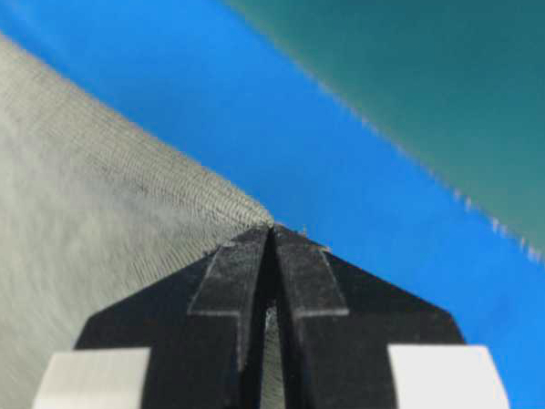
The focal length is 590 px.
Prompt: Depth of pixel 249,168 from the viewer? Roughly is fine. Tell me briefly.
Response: Estimated at 42 centimeters.

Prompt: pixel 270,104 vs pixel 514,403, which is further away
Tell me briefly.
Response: Pixel 270,104 sits farther back.

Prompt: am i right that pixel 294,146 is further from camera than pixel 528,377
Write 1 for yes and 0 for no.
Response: 1

